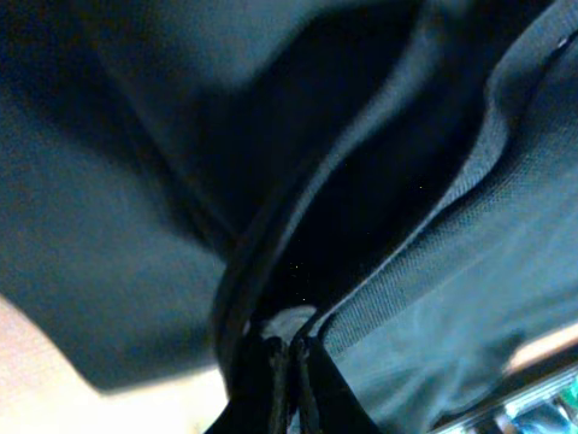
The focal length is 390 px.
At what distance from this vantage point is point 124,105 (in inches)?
3.86

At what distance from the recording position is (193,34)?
9.4cm

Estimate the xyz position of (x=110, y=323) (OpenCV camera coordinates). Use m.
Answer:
(-0.065, 0.039, 0.142)

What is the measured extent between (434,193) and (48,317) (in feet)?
0.48

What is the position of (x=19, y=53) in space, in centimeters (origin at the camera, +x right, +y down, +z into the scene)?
(-5.8, -3.5, 8.4)

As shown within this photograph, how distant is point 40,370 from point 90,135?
0.345 ft

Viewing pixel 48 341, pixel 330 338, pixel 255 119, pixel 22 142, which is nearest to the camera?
pixel 22 142

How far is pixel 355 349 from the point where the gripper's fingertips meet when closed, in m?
0.14

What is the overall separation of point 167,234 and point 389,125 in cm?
8.3

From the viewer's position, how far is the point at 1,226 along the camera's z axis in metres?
0.11

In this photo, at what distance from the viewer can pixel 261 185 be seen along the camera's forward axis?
4.98 inches

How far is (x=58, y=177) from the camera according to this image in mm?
104

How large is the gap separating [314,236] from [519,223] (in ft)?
0.39

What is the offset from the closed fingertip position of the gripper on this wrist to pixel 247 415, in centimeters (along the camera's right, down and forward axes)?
(-0.6, -0.4, -3.7)

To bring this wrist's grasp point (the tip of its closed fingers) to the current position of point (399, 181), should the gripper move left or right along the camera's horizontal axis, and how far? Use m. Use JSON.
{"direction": "right", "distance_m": 0.042}

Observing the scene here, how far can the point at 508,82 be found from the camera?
143 mm

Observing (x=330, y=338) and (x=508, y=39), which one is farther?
(x=330, y=338)

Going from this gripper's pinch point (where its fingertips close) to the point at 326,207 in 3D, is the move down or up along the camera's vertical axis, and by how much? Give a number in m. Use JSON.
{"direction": "up", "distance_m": 0.037}

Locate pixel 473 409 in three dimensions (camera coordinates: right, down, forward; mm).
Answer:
(170, 177, 354)

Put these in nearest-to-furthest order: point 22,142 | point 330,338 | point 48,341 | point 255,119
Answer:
point 22,142 → point 255,119 → point 48,341 → point 330,338

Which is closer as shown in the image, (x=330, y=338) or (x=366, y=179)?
(x=366, y=179)

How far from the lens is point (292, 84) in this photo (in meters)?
0.11

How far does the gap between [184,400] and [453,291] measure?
15.5 centimetres

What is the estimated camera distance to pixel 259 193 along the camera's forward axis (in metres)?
0.13

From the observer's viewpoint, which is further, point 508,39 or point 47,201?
point 508,39

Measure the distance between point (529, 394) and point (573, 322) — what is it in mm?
101

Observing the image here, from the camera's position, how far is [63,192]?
107mm
